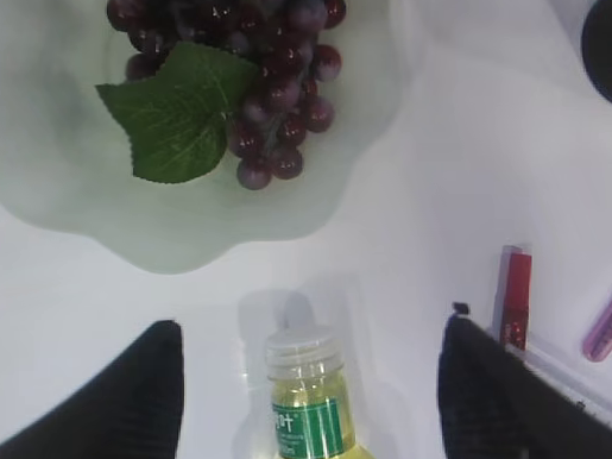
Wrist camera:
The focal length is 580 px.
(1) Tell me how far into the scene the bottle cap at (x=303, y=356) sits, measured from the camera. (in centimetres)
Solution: 30.7 centimetres from the camera.
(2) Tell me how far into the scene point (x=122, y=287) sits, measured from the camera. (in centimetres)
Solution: 32.8 centimetres from the camera.
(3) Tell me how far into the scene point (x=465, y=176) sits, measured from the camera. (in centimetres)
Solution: 34.9 centimetres from the camera.
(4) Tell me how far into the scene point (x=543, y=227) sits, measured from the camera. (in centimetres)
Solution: 35.5 centimetres from the camera.
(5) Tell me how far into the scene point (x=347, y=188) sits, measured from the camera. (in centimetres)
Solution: 34.1 centimetres from the camera.
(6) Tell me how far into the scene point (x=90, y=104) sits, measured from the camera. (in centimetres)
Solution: 31.4 centimetres from the camera.
